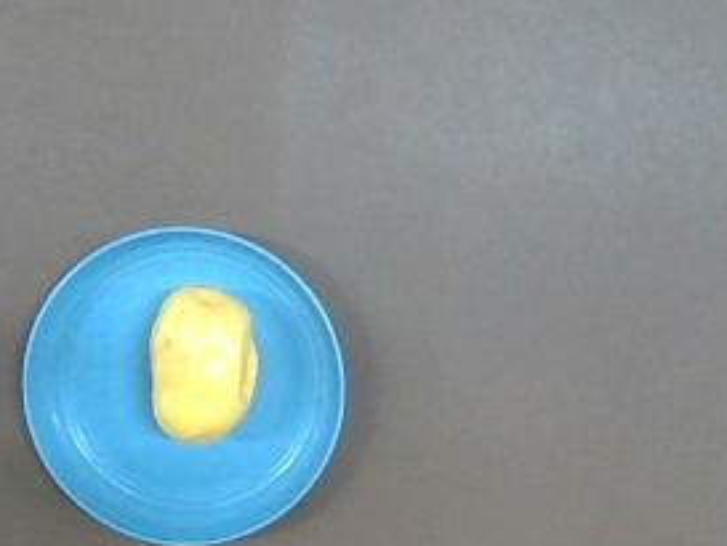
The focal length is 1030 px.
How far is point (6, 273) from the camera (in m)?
0.647
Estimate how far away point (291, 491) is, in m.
0.637
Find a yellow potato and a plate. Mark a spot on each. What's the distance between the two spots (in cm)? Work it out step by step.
Yellow potato: pixel (206, 363), depth ≈ 60.2 cm
Plate: pixel (147, 483), depth ≈ 65.1 cm
Offset across the image ≈ 9.0 cm
Depth offset = 65.1 - 60.2 = 4.9 cm
Distance = √(offset across the image² + depth offset²) = √(9.0² + 4.9²) = 10.2 cm
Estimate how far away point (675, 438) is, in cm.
64.8
